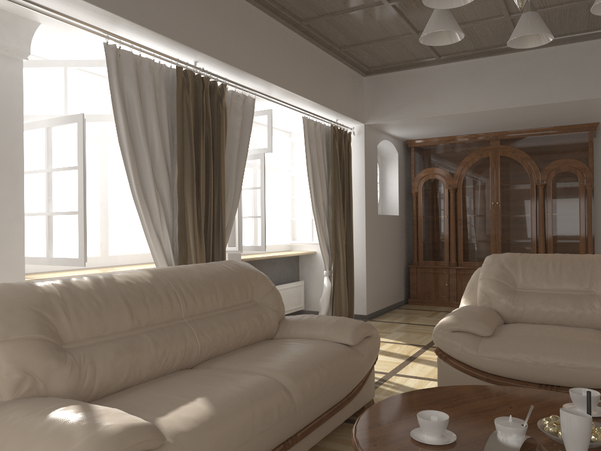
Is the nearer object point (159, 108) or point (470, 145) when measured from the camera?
point (159, 108)

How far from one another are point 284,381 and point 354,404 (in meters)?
0.77

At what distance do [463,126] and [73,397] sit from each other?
5576mm

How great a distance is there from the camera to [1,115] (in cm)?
289

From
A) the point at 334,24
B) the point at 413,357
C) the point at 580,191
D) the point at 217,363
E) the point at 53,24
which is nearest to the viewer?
the point at 217,363

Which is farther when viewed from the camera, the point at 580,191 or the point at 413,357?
the point at 580,191

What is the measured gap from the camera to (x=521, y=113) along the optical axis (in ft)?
18.4

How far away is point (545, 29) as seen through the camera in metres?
1.94

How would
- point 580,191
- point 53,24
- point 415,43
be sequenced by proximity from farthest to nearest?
1. point 580,191
2. point 415,43
3. point 53,24

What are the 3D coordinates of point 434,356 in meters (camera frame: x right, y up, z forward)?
(1.13, -1.10, 4.39)

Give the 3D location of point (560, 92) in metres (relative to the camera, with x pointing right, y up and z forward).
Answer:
(2.55, 1.30, 5.10)

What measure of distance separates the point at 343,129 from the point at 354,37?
1139mm

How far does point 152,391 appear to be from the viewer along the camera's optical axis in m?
2.00

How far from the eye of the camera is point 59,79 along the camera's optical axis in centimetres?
381

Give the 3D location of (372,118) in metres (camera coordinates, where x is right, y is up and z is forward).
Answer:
(0.84, 1.24, 6.06)

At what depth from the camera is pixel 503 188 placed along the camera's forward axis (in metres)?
6.72

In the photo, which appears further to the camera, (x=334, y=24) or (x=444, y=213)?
(x=444, y=213)

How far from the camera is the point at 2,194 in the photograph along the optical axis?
288cm

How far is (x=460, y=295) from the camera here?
6.94m

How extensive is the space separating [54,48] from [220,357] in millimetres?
2371

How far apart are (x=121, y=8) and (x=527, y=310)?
3.10 meters

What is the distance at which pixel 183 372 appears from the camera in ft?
7.57

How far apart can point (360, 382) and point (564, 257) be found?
67.4 inches
